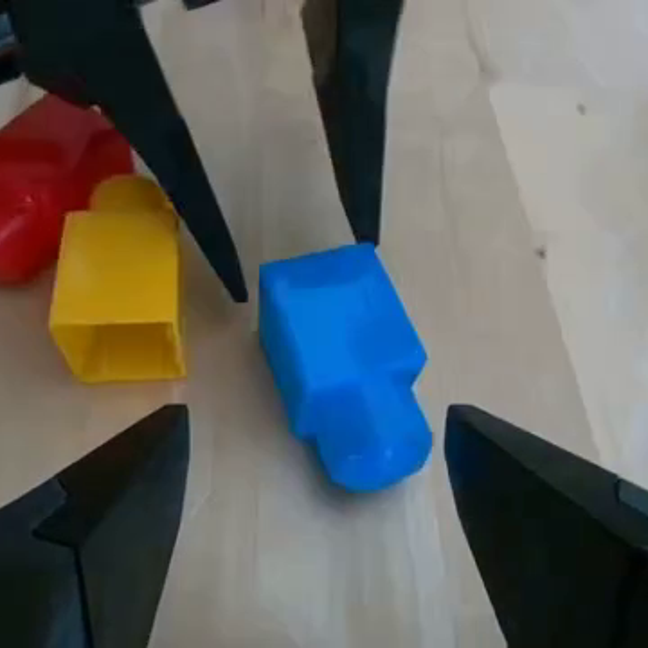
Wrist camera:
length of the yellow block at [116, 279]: 2.3 inches
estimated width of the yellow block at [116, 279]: 1.2 inches
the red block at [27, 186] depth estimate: 6.6 inches
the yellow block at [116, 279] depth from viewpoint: 5.8 inches
